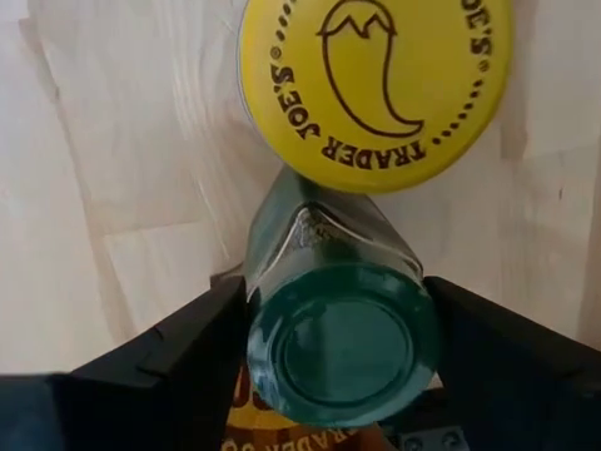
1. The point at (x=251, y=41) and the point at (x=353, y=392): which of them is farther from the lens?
The point at (x=353, y=392)
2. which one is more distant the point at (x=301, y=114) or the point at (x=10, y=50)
The point at (x=10, y=50)
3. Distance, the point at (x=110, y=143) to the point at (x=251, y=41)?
5.1 inches
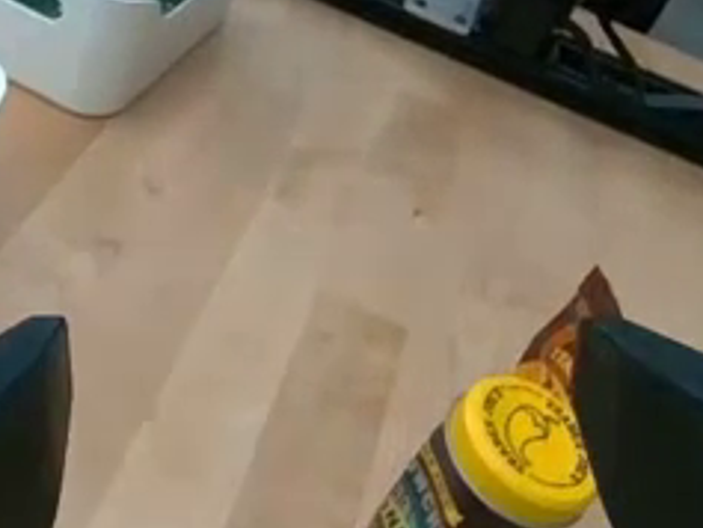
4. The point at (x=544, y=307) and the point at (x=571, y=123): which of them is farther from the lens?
The point at (x=571, y=123)
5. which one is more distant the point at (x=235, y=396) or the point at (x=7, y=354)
The point at (x=235, y=396)
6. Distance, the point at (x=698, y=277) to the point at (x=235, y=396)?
12.9 inches
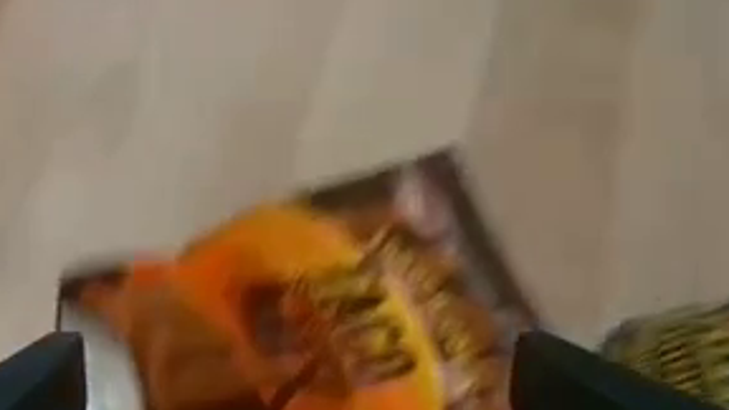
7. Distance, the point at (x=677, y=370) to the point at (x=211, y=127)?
5.2 inches
